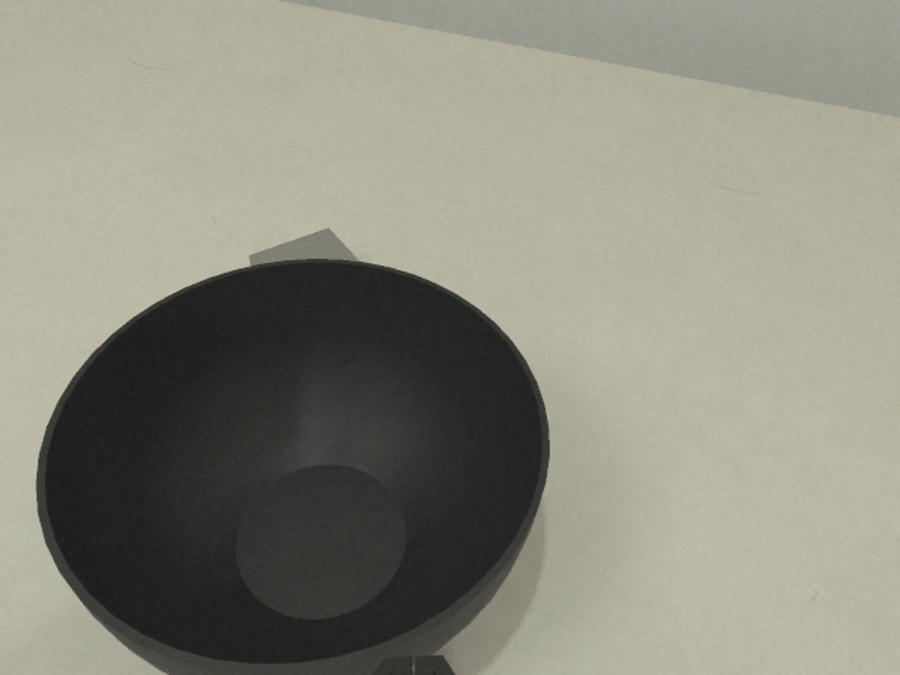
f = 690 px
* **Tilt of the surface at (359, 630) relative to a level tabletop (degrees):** 37
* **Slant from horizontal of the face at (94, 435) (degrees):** 82
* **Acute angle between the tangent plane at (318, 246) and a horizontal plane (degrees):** 0
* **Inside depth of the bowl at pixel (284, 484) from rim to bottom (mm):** 66
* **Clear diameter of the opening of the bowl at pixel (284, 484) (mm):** 127
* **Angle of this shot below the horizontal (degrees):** 46
